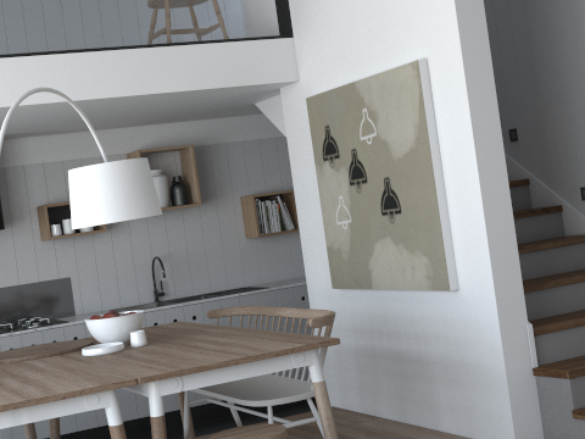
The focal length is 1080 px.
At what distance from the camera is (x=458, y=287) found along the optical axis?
571 cm

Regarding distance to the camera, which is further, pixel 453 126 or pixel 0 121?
pixel 0 121

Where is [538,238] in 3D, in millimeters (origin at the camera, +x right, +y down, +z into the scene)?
(1486, 114, 6628)

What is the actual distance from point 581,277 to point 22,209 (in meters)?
4.18

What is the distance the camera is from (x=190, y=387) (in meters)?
4.49

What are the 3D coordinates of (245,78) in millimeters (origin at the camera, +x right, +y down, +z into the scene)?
(-304, -896, 6837)

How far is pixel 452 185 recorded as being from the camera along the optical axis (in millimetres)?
5636

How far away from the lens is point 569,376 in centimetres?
527

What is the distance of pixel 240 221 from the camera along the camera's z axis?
8842mm

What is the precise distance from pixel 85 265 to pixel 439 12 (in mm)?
3848

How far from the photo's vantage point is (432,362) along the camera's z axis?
6032mm

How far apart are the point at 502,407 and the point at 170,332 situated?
1.83 metres

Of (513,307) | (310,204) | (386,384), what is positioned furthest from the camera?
(310,204)

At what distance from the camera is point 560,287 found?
5985mm

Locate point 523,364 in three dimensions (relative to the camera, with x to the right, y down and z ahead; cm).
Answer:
(116, 72, 549)

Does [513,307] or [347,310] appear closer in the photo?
[513,307]

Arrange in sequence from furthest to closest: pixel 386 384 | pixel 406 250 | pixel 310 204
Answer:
pixel 310 204, pixel 386 384, pixel 406 250

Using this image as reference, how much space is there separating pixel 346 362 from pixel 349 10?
7.29ft

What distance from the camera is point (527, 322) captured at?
18.1 ft

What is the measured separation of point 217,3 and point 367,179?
158cm

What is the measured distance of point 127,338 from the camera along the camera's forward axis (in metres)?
5.53

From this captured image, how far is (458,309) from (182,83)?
2.24m

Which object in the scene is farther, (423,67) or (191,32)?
(191,32)
